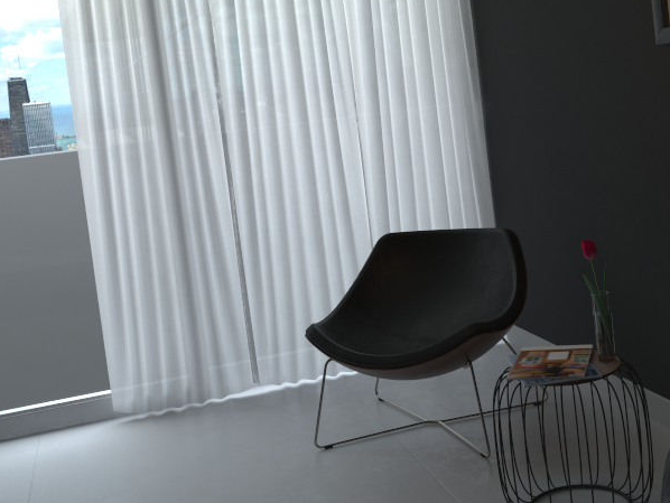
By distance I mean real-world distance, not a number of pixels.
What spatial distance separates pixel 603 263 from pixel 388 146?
1.27m

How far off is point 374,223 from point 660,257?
161 centimetres

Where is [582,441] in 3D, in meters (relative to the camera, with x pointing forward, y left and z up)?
(3.46, -0.86, -0.66)

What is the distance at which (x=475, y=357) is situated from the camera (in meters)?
3.52

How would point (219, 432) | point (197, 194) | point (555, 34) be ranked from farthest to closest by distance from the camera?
point (197, 194) > point (219, 432) > point (555, 34)

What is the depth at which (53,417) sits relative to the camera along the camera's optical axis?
14.6 feet

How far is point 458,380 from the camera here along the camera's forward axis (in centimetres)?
435

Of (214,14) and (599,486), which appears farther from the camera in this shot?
(214,14)

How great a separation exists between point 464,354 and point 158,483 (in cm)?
118

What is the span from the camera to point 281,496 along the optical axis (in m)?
3.38

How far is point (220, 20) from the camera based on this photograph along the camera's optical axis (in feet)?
14.3

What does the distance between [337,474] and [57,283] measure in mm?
1653

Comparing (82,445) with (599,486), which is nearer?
(599,486)

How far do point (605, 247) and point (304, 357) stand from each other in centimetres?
156

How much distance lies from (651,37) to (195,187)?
6.95 feet

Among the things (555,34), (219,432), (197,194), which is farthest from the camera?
(197,194)

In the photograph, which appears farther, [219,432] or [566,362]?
[219,432]

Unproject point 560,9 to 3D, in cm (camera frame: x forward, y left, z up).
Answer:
(372, -87, 94)

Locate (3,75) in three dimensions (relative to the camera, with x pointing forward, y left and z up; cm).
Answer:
(428, 140, 75)

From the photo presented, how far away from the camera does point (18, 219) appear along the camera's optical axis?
172 inches

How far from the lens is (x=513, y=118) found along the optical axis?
4333 mm

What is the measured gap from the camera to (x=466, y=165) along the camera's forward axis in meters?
4.65

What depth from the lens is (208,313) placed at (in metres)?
4.47
